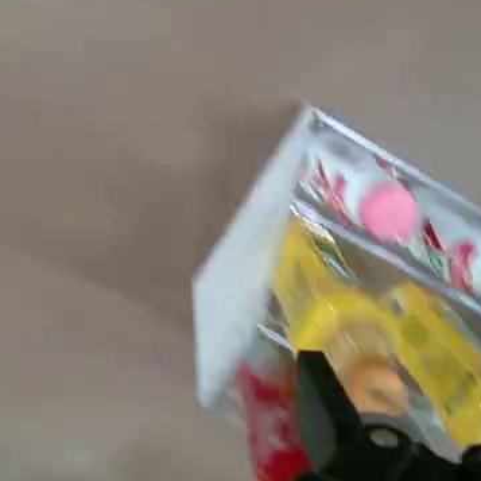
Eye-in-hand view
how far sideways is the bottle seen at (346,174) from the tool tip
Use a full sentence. Taken left-right from the claw, the bottle seen at (346,174) is located 14.6 cm right.
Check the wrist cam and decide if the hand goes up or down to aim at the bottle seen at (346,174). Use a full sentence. To face the bottle seen at (346,174) head-on, the arm should shift in its camera frame up.
